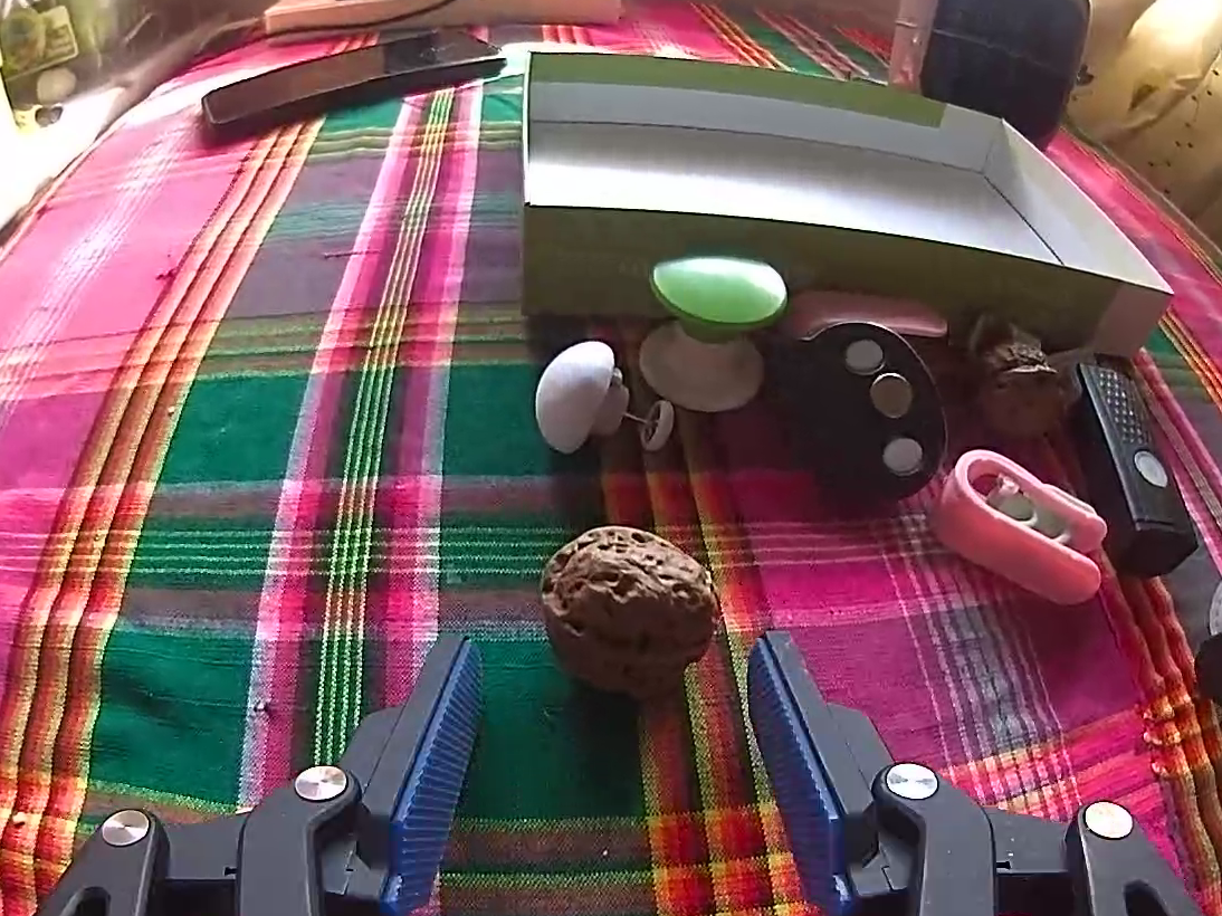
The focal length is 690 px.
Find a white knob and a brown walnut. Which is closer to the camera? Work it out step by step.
White knob: at (572, 394), depth ~ 14.7 cm
Brown walnut: at (630, 623), depth ~ 11.0 cm
Compare the depths: 11.0 < 14.7
Closer: brown walnut
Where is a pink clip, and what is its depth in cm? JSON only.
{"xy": [1020, 524], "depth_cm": 13.8}
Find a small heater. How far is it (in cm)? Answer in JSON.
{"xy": [1002, 21], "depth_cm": 27.9}
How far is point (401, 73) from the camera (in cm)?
29.2
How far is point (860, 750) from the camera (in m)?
0.08
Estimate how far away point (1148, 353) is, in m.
0.23
